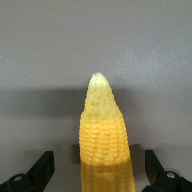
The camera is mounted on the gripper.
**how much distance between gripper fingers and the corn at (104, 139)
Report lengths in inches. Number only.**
1.9

